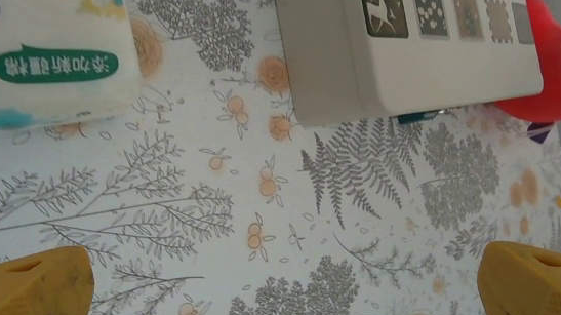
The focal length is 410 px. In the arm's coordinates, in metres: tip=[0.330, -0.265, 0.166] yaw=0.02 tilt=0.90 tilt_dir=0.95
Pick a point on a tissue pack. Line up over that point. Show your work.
Tissue pack: at (25, 22)
Spot straight below the gripper: (111, 236)
Error right in the picture: about -0.054 m
Error up in the picture: about 0.086 m
Picture right, in the arm's axes = (cos(yaw), sin(yaw)) = (cos(0.02), sin(0.02)) = (1.000, 0.020)
Picture up, in the arm's axes = (-sin(yaw), cos(yaw)) = (-0.020, 1.000)
Move = error right * picture right + error up * picture up = -0.054 * (1.000, 0.020) + 0.086 * (-0.020, 1.000) = (-0.056, 0.085) m
New position = tip + move = (0.330, -0.265) + (-0.056, 0.085) = (0.274, -0.180) m
Distance to move = sqrt((-0.056)^2 + 0.085^2) = 0.102 m
Lined up before the move (within 0.02 m)? 0.102 >= 0.02, so no
